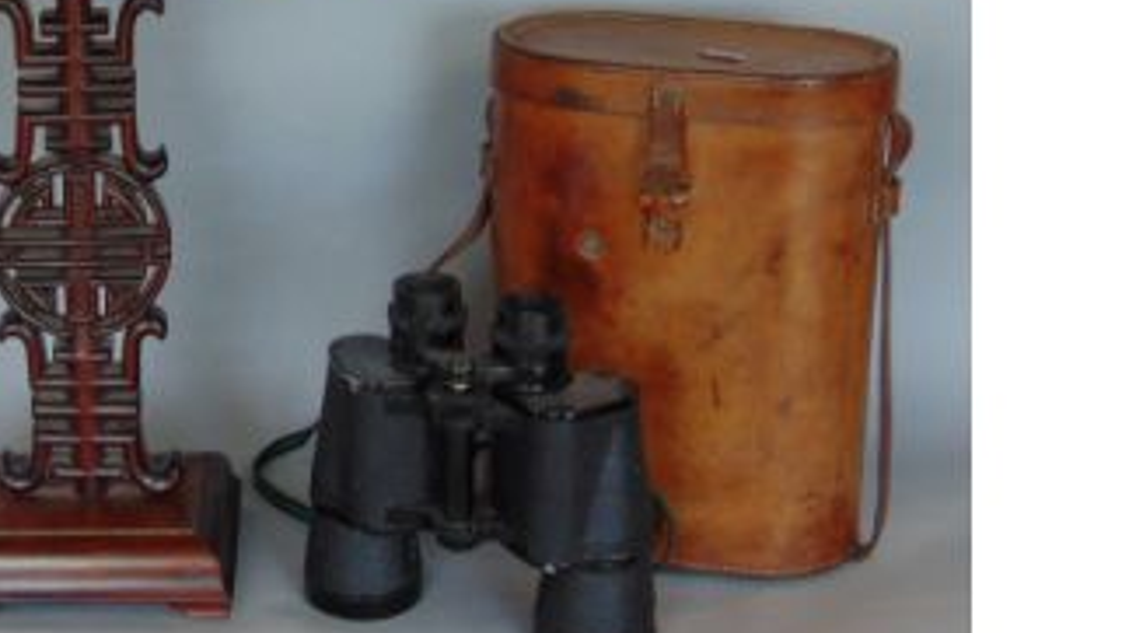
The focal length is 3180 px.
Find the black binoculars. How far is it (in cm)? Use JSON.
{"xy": [484, 470], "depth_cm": 154.1}
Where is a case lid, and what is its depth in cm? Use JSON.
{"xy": [697, 47], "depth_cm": 161.4}
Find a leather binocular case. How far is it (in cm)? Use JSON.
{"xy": [711, 257], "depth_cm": 155.4}
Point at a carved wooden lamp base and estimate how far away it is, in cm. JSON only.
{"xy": [85, 344], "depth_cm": 156.2}
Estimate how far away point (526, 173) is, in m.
1.60
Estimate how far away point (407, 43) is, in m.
1.75
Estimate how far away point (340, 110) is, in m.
1.75
